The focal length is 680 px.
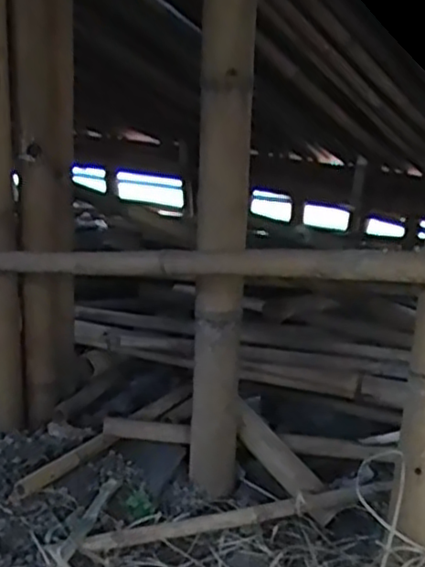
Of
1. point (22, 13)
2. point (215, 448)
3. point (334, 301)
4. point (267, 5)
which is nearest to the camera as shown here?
point (22, 13)

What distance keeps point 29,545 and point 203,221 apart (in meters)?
0.670

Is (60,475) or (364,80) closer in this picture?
(60,475)

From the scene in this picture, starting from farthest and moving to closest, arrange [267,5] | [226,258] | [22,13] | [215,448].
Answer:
[267,5] > [215,448] > [22,13] > [226,258]

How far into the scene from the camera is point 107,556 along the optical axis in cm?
118.5

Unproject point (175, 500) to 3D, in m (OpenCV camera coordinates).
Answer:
(-0.076, 0.453, 1.388)

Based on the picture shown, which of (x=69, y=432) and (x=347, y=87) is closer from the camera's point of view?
(x=69, y=432)

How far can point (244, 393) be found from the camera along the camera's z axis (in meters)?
1.774

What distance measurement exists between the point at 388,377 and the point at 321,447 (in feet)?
0.776

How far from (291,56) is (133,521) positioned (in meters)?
1.336

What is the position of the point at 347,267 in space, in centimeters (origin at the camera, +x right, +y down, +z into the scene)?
(19.5, -2.2, 97.3)

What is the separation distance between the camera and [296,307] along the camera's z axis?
1892 mm

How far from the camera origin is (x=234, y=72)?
45.92 inches

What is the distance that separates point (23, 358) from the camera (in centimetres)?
154.9

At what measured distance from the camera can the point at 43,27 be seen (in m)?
1.331

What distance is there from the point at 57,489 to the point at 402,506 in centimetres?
69.7

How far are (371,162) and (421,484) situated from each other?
2047 millimetres

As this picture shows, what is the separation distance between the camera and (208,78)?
1164mm

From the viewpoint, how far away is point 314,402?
1.736 m

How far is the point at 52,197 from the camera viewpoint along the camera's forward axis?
58.84 inches

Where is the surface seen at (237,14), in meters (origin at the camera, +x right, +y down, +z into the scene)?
(0.041, -0.433, 1.128)

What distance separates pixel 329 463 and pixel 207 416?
0.342m

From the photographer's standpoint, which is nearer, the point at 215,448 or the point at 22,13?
the point at 22,13
